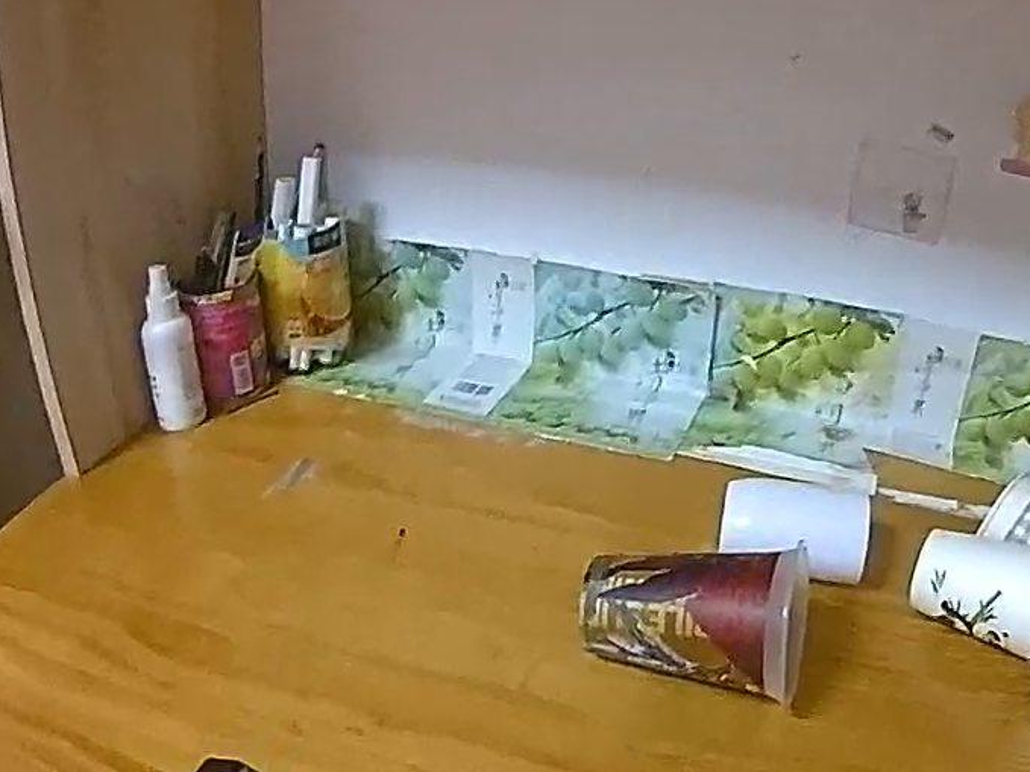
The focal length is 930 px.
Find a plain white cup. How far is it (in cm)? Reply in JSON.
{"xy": [766, 516], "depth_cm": 56.0}
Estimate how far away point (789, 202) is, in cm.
66.4
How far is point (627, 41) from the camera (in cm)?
62.7
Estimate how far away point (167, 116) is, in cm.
60.7
